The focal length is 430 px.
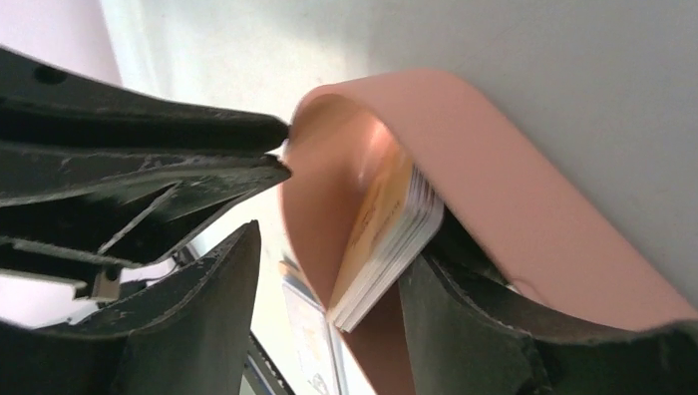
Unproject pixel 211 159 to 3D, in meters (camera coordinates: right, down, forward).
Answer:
(-0.044, -0.012, 0.135)

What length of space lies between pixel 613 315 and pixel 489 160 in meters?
0.044

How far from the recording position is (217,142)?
0.494ft

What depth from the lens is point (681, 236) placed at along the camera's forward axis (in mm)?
103

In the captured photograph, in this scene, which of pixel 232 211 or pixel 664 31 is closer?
pixel 664 31

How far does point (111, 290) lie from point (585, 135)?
17.5cm

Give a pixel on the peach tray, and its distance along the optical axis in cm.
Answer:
(523, 193), 10.8 cm

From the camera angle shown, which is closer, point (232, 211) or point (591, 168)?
point (591, 168)

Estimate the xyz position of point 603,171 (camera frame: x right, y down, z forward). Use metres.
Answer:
(0.065, -0.007, 0.112)

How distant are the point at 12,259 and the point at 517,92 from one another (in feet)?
0.584

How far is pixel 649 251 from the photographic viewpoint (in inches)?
4.33

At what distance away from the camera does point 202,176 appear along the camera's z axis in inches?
5.41

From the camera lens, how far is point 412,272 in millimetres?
120

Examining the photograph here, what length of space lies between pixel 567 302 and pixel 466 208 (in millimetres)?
29

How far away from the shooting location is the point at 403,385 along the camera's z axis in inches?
6.51

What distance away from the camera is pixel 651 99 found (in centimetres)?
9.8

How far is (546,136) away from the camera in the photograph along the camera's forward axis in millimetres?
121

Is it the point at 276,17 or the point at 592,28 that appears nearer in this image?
the point at 592,28
